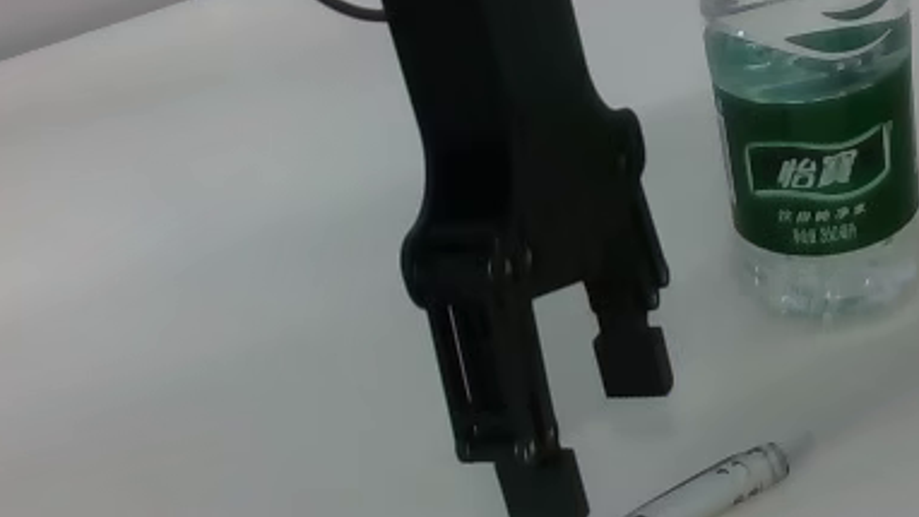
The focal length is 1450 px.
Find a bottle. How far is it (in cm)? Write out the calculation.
Pixel: (807, 3)
Edge pixels: (705, 34), (907, 21)
Apparent size = √((907 − 705)² + (34 − 21)²) = 202 px
Real size ≈ 5.7 cm
Depth = focal length × real size / apparent size = 1450 × 5.7 / 202 = 40.9 cm
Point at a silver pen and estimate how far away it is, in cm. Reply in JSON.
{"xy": [759, 470], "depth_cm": 40.5}
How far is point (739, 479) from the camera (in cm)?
40.4
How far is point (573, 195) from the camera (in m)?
0.360
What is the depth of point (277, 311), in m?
0.542
